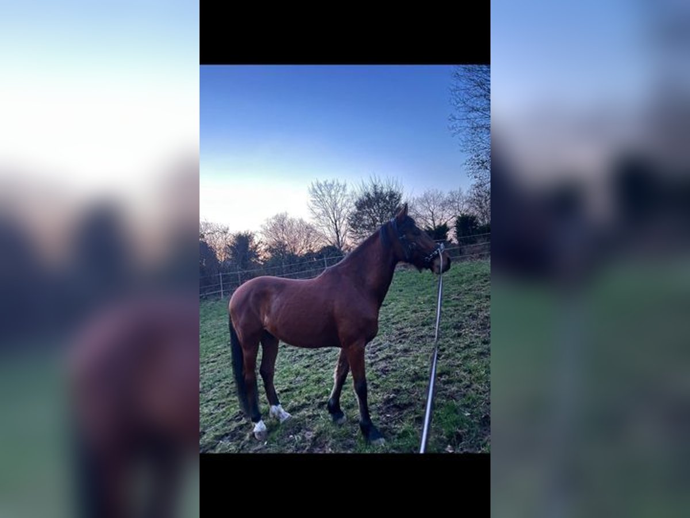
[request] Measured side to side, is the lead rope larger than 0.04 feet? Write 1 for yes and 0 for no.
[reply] 1
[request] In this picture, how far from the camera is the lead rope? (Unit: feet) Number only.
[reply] 13.8
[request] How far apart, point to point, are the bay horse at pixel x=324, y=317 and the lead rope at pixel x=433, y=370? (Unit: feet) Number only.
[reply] 3.5
